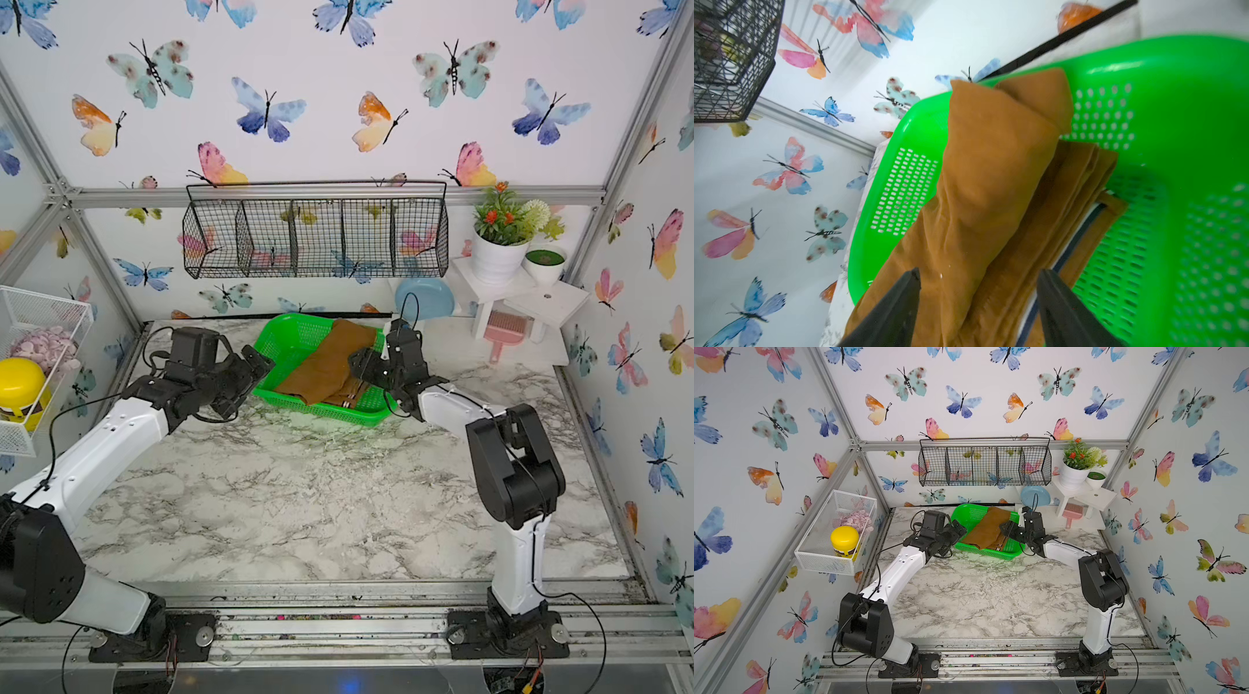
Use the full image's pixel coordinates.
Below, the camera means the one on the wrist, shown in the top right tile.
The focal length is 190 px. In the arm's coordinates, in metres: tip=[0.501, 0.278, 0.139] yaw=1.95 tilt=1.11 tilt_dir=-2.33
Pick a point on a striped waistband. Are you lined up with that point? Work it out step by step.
Striped waistband: at (1084, 231)
Where the gripper would land if lowered straight down: (1063, 285)
Gap right in the image ≈ 0.033 m
Gap up in the image ≈ 0.034 m
Image right, in the arm's axes = (cos(yaw), sin(yaw)) = (cos(1.95), sin(1.95)) = (-0.370, 0.929)
Image up, in the arm's axes = (-sin(yaw), cos(yaw)) = (-0.929, -0.370)
Move = gap right * image right + gap up * image up = 0.033 * (-0.370, 0.929) + 0.034 * (-0.929, -0.370) = (-0.044, 0.018) m
New position = tip + move = (0.501, 0.278) + (-0.044, 0.018) = (0.457, 0.296) m
Distance to move = sqrt((-0.044)^2 + 0.018^2) = 0.048 m
Lined up (within 0.02 m)? 0.048 >= 0.02, so no
